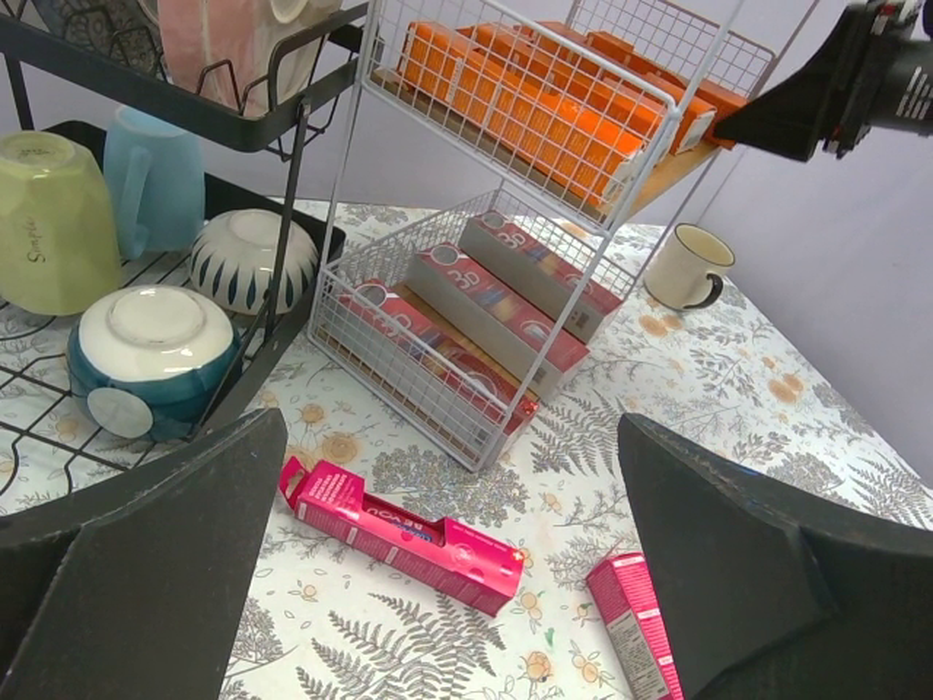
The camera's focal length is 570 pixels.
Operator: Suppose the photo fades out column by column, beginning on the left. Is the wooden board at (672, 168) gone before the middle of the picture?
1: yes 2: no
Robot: 2: no
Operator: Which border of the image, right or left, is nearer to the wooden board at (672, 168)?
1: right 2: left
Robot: 1: right
